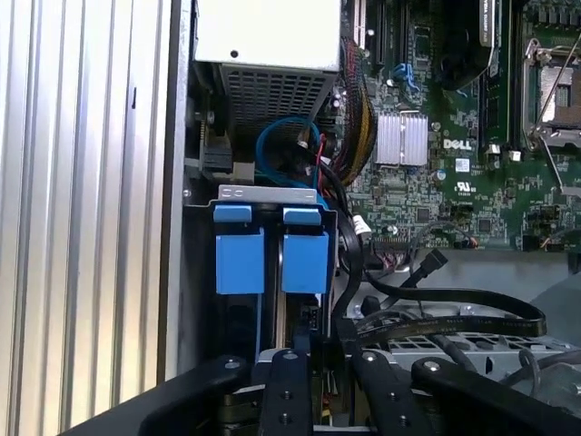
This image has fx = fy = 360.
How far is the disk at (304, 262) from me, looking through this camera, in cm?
Somewhere near 16.1 cm.
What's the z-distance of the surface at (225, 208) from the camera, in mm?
154 mm from the camera.
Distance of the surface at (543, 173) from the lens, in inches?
I'd say 12.7 in.
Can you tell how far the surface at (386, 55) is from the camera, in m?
0.306 m or so.
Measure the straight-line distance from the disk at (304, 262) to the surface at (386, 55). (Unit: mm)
Around 229 mm.
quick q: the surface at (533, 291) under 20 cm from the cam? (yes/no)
no
